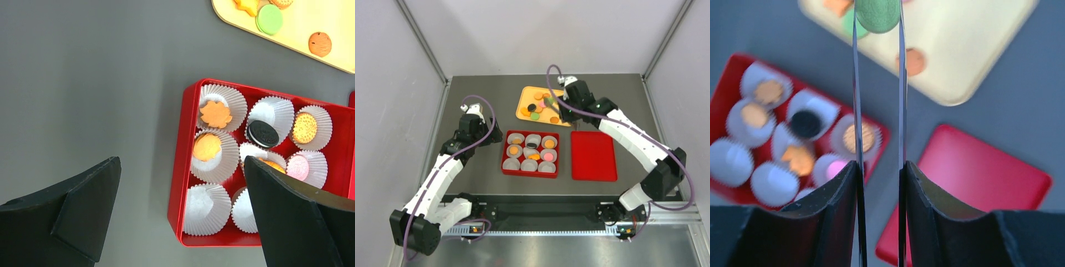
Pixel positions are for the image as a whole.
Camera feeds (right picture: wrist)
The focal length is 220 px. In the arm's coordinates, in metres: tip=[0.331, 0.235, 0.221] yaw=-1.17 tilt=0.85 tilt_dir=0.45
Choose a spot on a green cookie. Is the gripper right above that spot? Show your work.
Green cookie: at (876, 14)
Spot straight below the gripper: (891, 144)
Gap right in the image ≈ -0.009 m
Gap up in the image ≈ 0.128 m
Image right, in the arm's axes = (cos(yaw), sin(yaw)) = (cos(-1.17), sin(-1.17)) = (0.390, -0.921)
Image up, in the arm's axes = (-sin(yaw), cos(yaw)) = (0.921, 0.390)
Move = gap right × image right + gap up × image up = -0.009 × (0.390, -0.921) + 0.128 × (0.921, 0.390) = (0.114, 0.058) m
Target = tip + move = (0.331, 0.235) + (0.114, 0.058) = (0.445, 0.293) m
Distance to move = √(0.114² + 0.058²) = 0.128 m
Lined up (within 0.02 m)? 0.128 ≥ 0.02, so no
